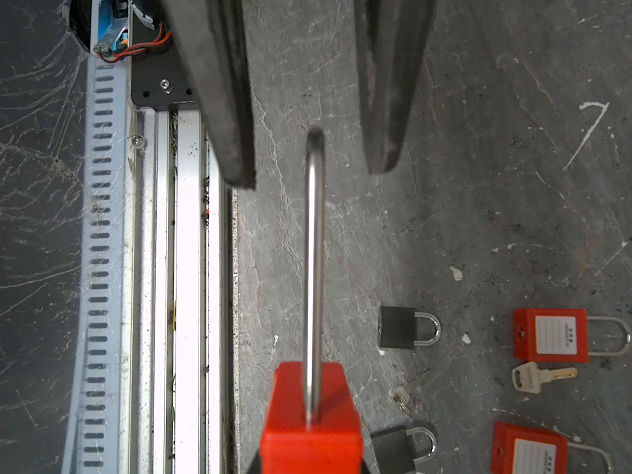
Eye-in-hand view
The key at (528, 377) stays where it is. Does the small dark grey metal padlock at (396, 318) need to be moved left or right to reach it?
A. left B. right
B
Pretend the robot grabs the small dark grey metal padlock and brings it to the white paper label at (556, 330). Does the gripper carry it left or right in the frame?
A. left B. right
B
